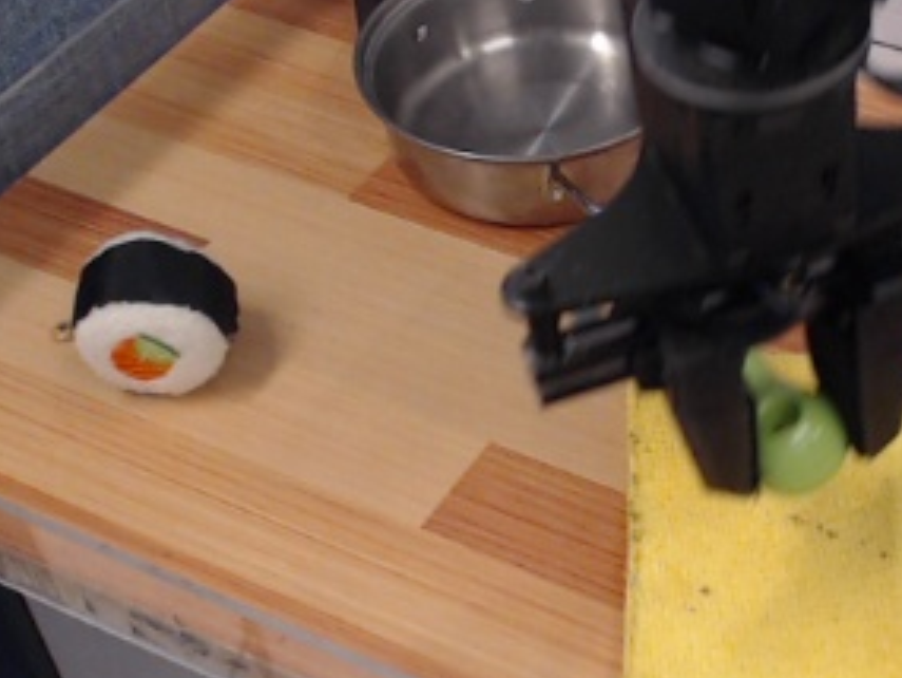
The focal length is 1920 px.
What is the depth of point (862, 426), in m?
0.39
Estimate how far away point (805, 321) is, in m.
0.37
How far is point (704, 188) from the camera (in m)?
0.33
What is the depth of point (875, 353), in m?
0.37
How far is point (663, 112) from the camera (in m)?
0.35
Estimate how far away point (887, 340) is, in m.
0.37
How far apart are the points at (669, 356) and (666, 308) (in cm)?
0.9
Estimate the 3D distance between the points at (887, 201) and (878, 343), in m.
0.03
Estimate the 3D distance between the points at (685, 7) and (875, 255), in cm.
7.3
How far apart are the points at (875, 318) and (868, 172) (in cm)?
2.8
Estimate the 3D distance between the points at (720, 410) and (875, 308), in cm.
3.5
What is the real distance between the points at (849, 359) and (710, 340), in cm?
4.2
